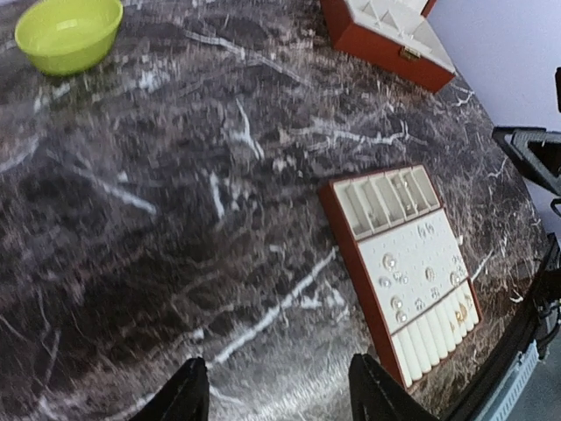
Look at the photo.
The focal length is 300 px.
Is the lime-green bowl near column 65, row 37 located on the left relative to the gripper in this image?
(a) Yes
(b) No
a
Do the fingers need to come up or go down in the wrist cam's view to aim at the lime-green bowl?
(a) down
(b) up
b
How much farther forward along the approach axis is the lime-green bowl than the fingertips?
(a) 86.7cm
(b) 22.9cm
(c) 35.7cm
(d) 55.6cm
b
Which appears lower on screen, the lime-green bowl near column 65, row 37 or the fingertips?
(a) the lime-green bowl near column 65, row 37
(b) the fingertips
b
